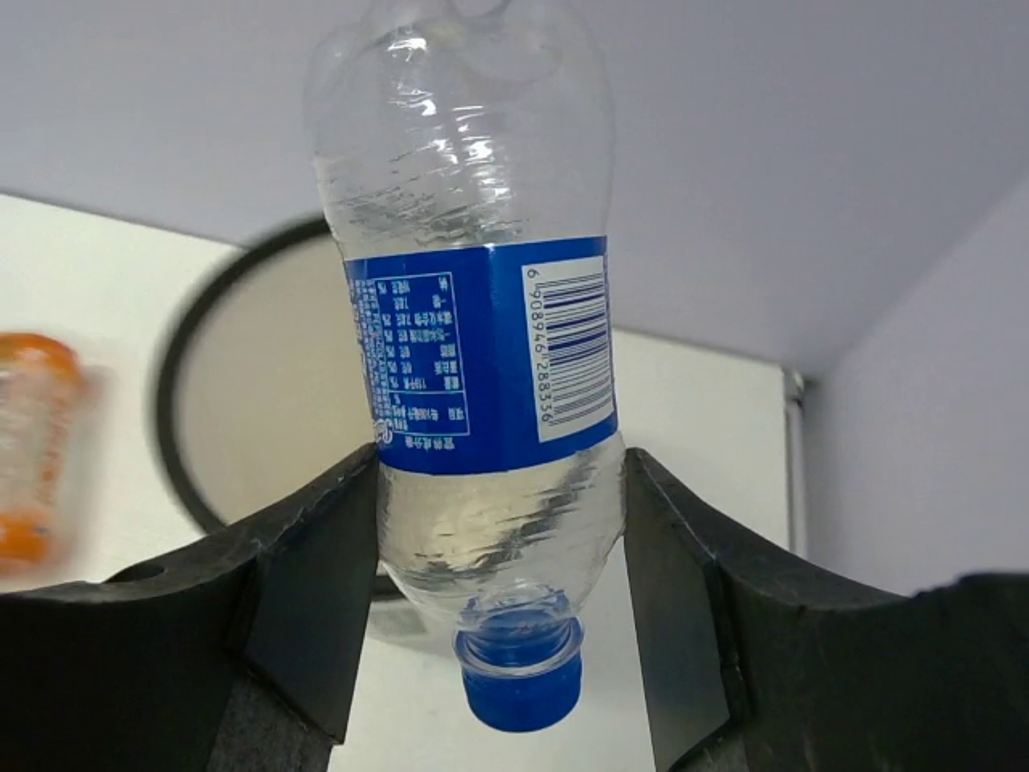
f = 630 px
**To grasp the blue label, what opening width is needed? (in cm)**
5.1 centimetres.

